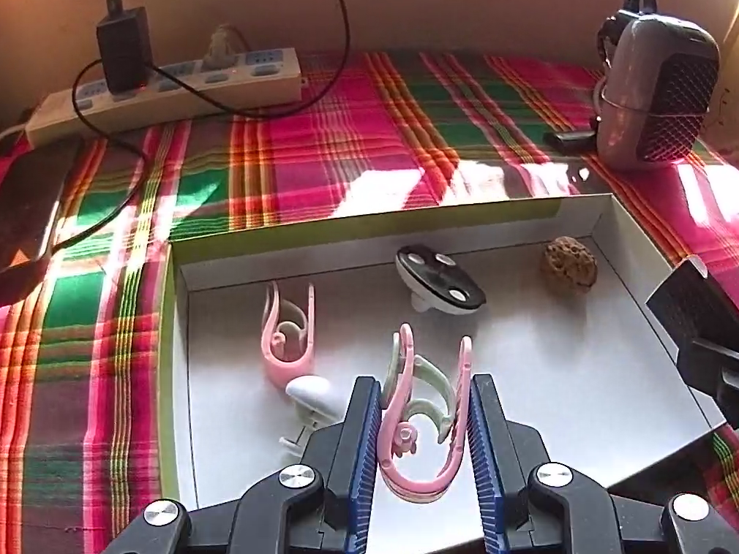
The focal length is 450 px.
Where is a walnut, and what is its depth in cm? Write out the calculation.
Location: (565, 264)
Endpoints: (568, 237), (568, 291)
Apparent size = 291 - 237 = 54 px
Real size ≈ 2.8 cm
Depth = focal length · real size / apparent size = 450 · 2.8 / 54 = 23.3 cm
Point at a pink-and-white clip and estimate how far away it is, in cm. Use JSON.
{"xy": [399, 435], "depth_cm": 10.6}
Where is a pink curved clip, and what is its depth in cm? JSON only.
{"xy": [289, 340], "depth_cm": 18.2}
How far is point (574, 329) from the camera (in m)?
0.220
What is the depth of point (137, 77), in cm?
29.7
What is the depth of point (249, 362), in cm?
18.4
